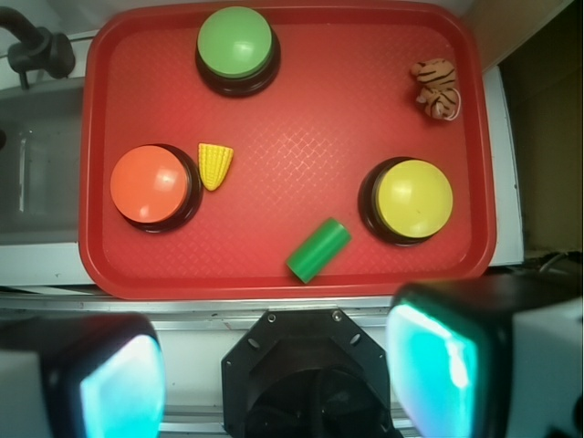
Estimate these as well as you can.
Which has the larger depth value, the yellow button seen at (x=412, y=198) or the tray seen at (x=301, y=90)?
(a) the yellow button (b) the tray
Answer:
b
Which has the larger depth value, the point at (x=45, y=184) or the point at (x=576, y=140)?
(a) the point at (x=45, y=184) (b) the point at (x=576, y=140)
Answer:
a
Could you estimate how far the point at (x=237, y=316) is from the camera?
(a) 89.4cm (b) 50.8cm (c) 157.2cm (d) 28.9cm
Answer:
d
Estimate the real-world distance between the point at (x=45, y=184) and the tray seen at (x=301, y=90).
(a) 56.7cm (b) 28.3cm
Answer:
b
Please report the distance between the lens and the point at (x=289, y=265).
(a) 5.8cm (b) 12.7cm (c) 61.2cm (d) 27.9cm
Answer:
d
What is the direct line distance between the point at (x=537, y=188) and the yellow button seen at (x=412, y=198)?
(a) 15.7cm (b) 7.8cm
Answer:
a
If you stretched a string from the point at (x=305, y=139) straight to the point at (x=576, y=140), how long would it be?
(a) 25.8cm (b) 55.7cm
Answer:
a
Could you work out the distance between the point at (x=141, y=236) and the point at (x=289, y=265)?
(a) 6.2cm (b) 4.0cm (c) 9.6cm (d) 14.8cm
Answer:
d
